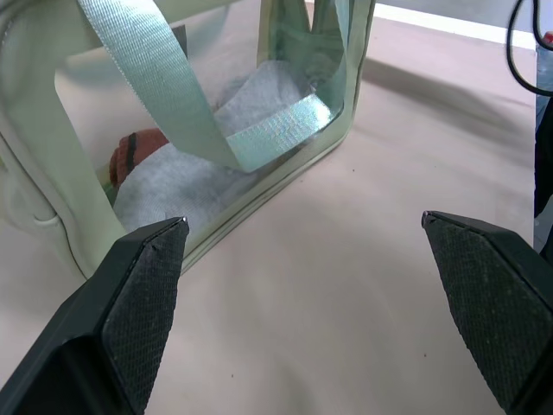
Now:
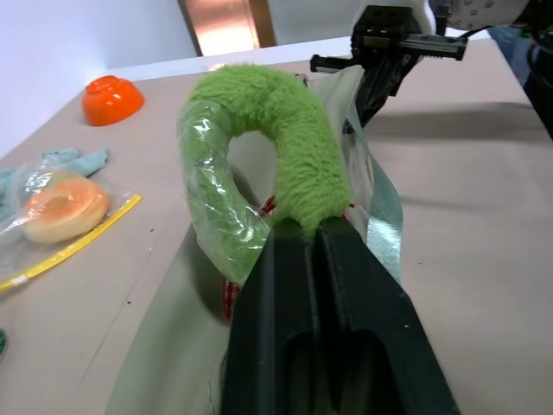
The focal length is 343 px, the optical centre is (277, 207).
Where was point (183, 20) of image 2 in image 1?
out of view
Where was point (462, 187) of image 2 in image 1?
[427, 137]
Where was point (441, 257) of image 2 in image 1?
[373, 172]
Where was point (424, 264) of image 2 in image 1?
[355, 172]
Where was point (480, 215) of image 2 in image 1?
[429, 159]
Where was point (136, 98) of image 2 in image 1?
out of view
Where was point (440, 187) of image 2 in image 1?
[407, 130]
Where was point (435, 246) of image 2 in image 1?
[373, 164]
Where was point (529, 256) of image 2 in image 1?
[451, 198]
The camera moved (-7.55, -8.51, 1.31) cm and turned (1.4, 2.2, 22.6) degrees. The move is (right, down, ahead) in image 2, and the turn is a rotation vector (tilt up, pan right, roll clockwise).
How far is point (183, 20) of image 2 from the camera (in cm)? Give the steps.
Match in image 1: out of view, so can't triangulate
Depth by eye ≈ 104.6 cm
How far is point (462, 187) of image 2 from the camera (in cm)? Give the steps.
Match in image 1: (427, 137)
Lens distortion: small
Without the rotation = (427, 137) rotated by (-1.4, -2.2, -22.6) degrees = (375, 98)
Parallax in y = 98 - 187 = -89 px
Pixels from centre = 98 - 207 = -109 px
Depth = (focal length × move down - pixels from centre × move ahead) / parallax = (343 × (-8.51) - (-109) × 1.31) / (-89) = (-2918.93 - (-142.79)) / (-89) = -2776.14 / (-89) = 31.2 cm
